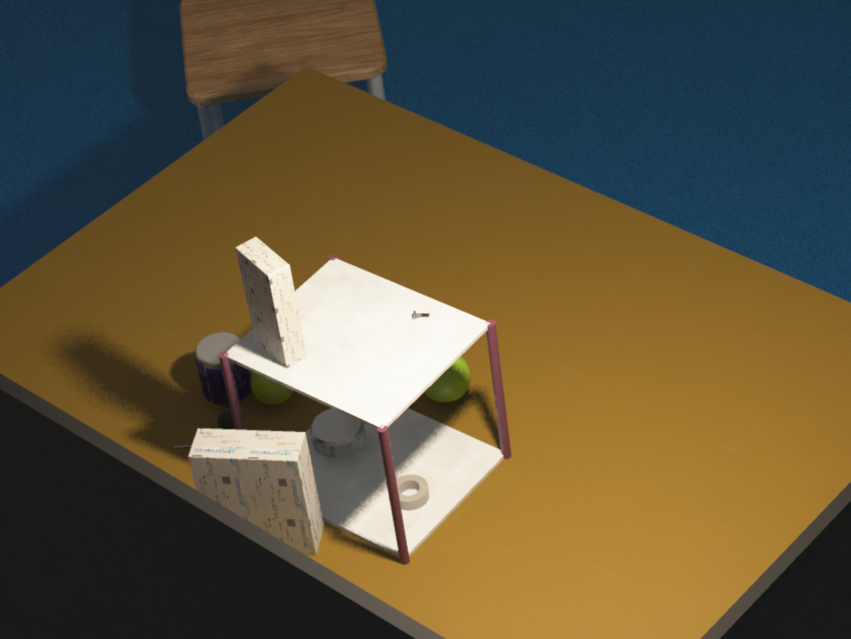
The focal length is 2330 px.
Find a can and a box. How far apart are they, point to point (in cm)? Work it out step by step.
Can: at (336, 434), depth ≈ 360.7 cm
Box: at (261, 481), depth ≈ 338.7 cm
Offset in the image plane ≈ 11.5 cm
Depth offset = 360.7 - 338.7 = 22.0 cm
Total distance = √(offset in the image plane² + depth offset²) = √(11.5² + 22.0²) = 24.8 cm
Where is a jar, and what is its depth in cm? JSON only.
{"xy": [214, 372], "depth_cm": 369.5}
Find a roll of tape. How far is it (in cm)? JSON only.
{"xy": [416, 498], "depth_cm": 350.6}
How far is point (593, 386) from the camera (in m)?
3.685
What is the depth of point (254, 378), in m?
3.706
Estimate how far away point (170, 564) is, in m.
2.974
